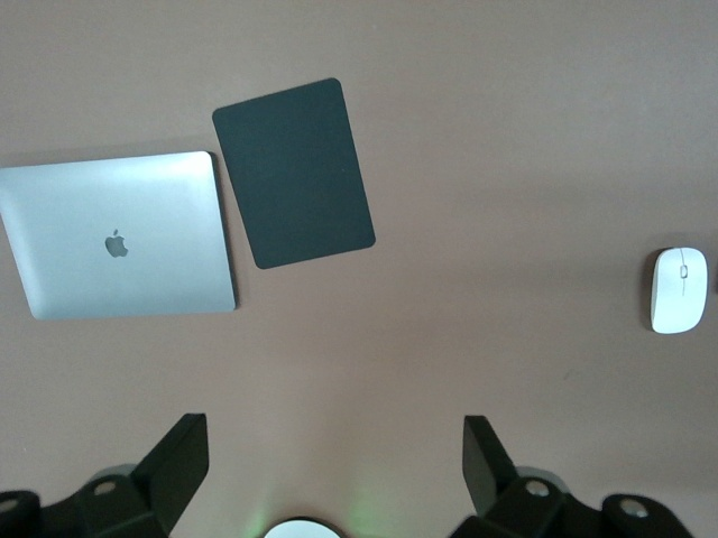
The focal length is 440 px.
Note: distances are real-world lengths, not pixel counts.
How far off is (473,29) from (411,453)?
0.57 metres

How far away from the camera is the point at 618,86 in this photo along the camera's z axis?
1.612 feet

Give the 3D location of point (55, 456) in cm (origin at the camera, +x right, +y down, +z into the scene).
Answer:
(-49.5, 29.5, 69.5)

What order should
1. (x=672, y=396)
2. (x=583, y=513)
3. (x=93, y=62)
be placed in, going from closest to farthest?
1. (x=583, y=513)
2. (x=93, y=62)
3. (x=672, y=396)

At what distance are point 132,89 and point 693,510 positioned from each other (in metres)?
0.97

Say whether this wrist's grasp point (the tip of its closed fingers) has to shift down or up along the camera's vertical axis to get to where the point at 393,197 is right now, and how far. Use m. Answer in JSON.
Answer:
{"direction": "up", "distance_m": 0.157}

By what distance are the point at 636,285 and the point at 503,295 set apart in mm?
168

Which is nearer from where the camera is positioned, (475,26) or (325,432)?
(475,26)

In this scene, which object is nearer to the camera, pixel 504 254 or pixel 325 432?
pixel 504 254

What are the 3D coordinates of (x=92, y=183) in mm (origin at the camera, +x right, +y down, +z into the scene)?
(-349, -117, 558)

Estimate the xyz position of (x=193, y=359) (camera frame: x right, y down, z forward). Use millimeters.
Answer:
(-245, 124, 628)

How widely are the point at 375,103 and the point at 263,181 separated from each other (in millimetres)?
168

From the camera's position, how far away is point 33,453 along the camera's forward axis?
69.6 centimetres

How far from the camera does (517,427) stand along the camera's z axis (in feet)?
2.03

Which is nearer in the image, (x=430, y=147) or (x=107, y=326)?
(x=430, y=147)

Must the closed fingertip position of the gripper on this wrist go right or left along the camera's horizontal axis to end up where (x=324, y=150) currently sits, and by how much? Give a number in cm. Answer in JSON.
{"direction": "left", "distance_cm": 3.6}

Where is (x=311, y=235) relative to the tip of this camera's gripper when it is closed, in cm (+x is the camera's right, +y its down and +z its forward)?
(-5.6, -11.1, 40.0)

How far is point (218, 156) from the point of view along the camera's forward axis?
545 millimetres

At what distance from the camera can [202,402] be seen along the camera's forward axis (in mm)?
647

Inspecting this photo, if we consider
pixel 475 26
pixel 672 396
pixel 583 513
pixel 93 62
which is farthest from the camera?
pixel 672 396

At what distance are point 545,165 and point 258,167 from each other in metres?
0.35

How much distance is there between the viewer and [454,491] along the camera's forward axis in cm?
65.8

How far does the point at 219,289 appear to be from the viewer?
585 millimetres

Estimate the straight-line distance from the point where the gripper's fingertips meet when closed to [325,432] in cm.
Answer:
51.3

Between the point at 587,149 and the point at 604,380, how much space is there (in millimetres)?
311

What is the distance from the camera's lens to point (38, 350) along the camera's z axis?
2.110ft

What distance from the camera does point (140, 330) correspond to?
0.62 meters
